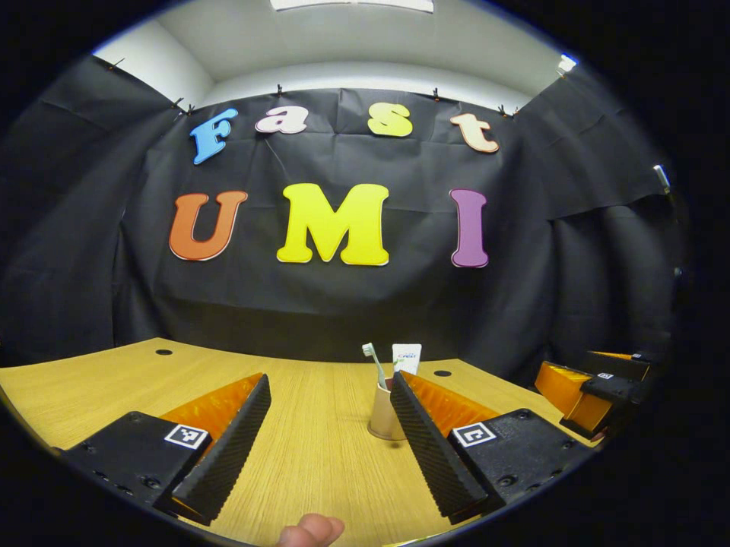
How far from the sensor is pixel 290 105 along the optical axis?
0.566 m

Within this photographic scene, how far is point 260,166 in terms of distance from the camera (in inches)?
22.57

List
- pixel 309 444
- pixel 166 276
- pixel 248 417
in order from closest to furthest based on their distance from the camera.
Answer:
pixel 248 417
pixel 309 444
pixel 166 276

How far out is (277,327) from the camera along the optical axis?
0.575 metres

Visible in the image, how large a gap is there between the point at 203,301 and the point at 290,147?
53.9cm

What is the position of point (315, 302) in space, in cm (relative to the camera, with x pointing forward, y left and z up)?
(58.5, 12.0, -8.2)

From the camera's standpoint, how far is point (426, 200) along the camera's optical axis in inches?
24.27

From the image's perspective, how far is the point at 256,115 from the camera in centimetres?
56.2

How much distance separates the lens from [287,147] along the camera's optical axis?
1.843ft

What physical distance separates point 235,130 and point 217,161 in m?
0.138

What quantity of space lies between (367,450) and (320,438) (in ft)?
0.216

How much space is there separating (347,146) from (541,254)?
2.053ft

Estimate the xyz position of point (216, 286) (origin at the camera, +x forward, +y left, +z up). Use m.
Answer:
(0.555, 0.390, -0.037)

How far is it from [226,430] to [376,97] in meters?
0.909

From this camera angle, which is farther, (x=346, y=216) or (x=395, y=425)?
(x=346, y=216)

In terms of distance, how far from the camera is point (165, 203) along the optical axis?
0.524 meters

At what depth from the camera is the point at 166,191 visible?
52.3cm

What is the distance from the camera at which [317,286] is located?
58.4 centimetres

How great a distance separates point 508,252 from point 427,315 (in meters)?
0.308

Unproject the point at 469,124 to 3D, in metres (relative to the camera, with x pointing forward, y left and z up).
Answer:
(0.636, -0.383, 0.577)

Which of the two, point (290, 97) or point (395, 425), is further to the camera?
point (290, 97)

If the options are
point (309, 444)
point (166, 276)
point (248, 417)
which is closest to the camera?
point (248, 417)

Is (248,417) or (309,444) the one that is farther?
(309,444)
